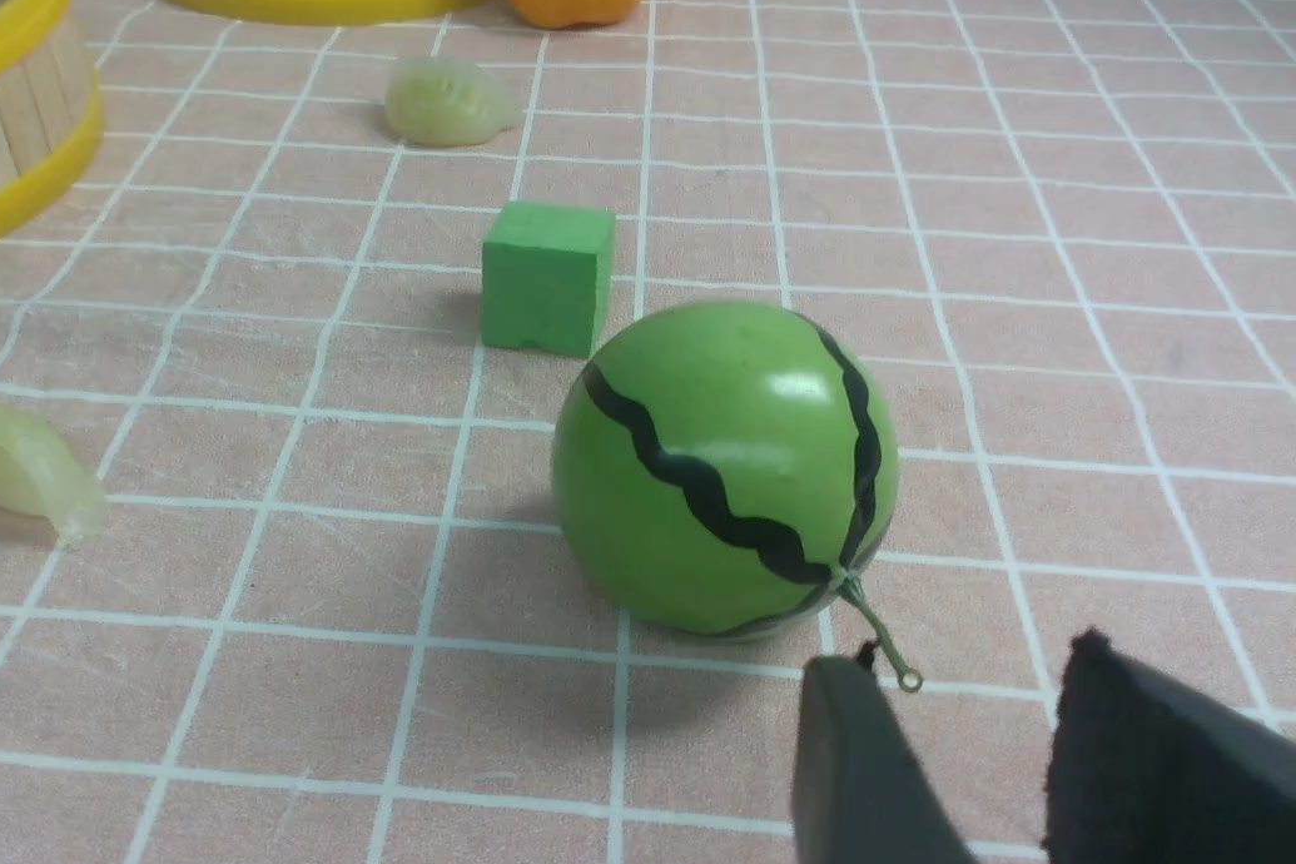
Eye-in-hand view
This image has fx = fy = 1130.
How wide must the gripper open to fit around the green ball located at [725, 461]?
Answer: Approx. 75 mm.
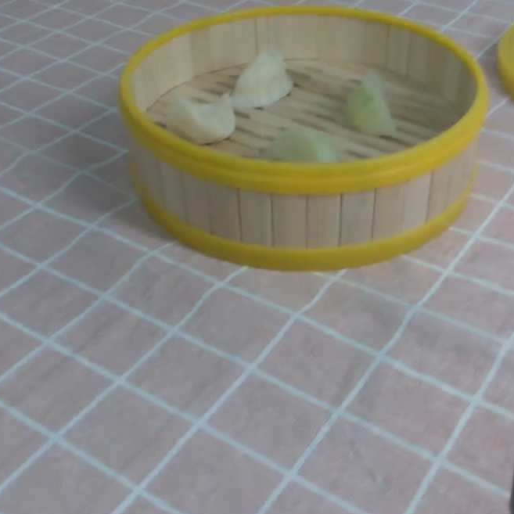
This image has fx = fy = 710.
How wide must the gripper open to fit around the dumpling located at [264, 83]?
Answer: Approx. 30 mm.
